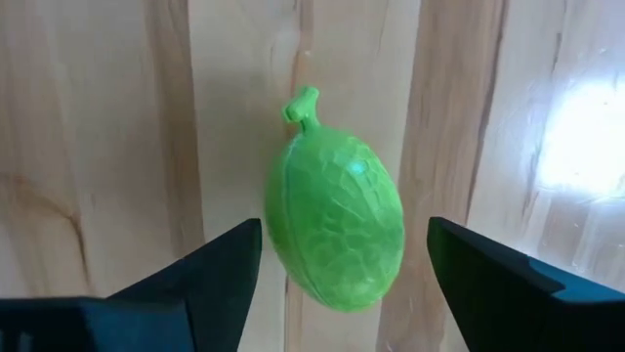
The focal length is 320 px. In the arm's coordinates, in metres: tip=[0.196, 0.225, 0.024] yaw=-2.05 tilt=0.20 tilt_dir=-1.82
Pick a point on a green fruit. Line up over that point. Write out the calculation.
Green fruit: pixel (333, 203)
Where the gripper would land: (346, 231)
Offset right in the picture ~ -0.006 m
Offset up in the picture ~ 0.015 m
Picture right, in the arm's axes = (cos(yaw), sin(yaw)) = (cos(-2.05), sin(-2.05)) = (-0.461, -0.887)
Picture up, in the arm's axes = (-sin(yaw), cos(yaw)) = (0.887, -0.461)
Move = offset right * picture right + offset up * picture up = -0.006 * (-0.461, -0.887) + 0.015 * (0.887, -0.461) = (0.016, -0.002) m
Target = tip + move = (0.196, 0.225) + (0.016, -0.002) = (0.212, 0.223) m
Length of the move = sqrt(0.016**2 + (-0.002)**2) = 0.016 m
Lined up already (within 0.02 m)? 0.016 < 0.02, so yes
